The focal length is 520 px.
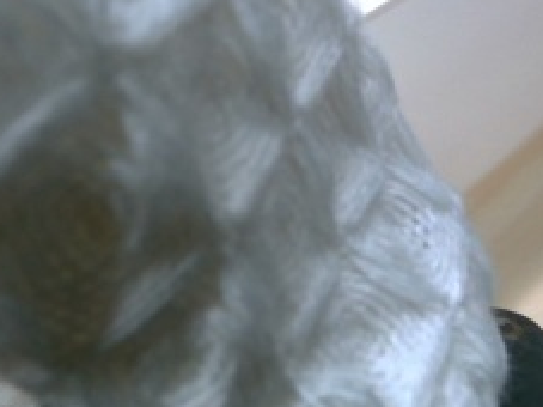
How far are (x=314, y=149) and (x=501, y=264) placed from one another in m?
0.215

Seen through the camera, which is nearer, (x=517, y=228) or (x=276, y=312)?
(x=276, y=312)

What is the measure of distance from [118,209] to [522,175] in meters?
0.267

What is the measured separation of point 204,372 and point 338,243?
0.021 metres

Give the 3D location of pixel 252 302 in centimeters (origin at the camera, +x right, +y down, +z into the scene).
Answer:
(-0.2, 1.1, 5.9)

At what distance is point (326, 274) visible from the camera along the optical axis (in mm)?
62

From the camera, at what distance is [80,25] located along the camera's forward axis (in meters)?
0.055

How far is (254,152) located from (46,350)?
3.2 cm

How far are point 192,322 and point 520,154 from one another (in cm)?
27.3

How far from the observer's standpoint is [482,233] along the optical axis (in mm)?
259

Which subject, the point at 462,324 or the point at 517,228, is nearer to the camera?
the point at 462,324

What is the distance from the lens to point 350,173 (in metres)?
0.065

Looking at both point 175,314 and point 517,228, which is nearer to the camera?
point 175,314

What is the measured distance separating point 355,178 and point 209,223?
0.019 metres

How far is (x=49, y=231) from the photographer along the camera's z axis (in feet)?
0.181

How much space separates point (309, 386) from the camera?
0.059 meters

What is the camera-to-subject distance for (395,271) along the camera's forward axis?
64 millimetres

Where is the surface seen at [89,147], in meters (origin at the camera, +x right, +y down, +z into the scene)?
(-0.018, -0.006, 0.054)

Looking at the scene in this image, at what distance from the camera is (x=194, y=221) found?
0.058m

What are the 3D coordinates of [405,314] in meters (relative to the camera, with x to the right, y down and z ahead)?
(0.016, 0.013, 0.062)

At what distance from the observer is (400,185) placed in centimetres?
6.8
